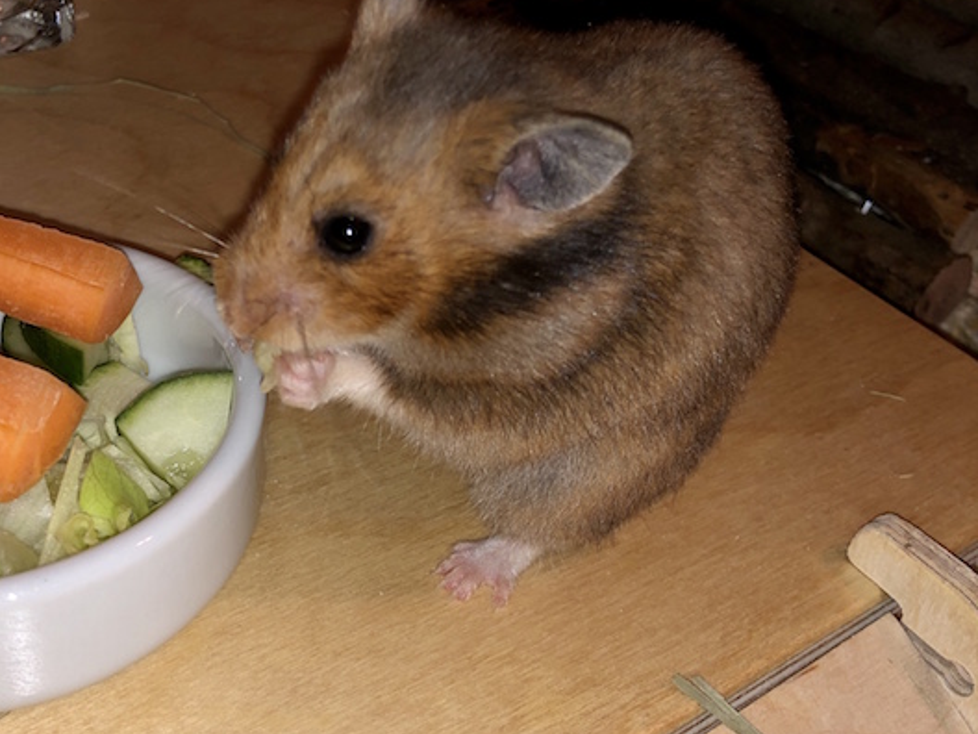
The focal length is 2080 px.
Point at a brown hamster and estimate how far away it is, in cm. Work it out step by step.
Pixel: (523, 253)
Edge pixels: (356, 19), (689, 469)
Size in pixels = √((689 - 356)² + (469 - 19)²) = 560 px
Physical size ≈ 8.1 cm
Depth = focal length · physical size / size in pixels = 2080 · 8.1 / 560 = 30.1 cm
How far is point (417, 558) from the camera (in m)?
0.31
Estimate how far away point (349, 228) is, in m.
0.29
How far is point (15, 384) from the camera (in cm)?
28.3
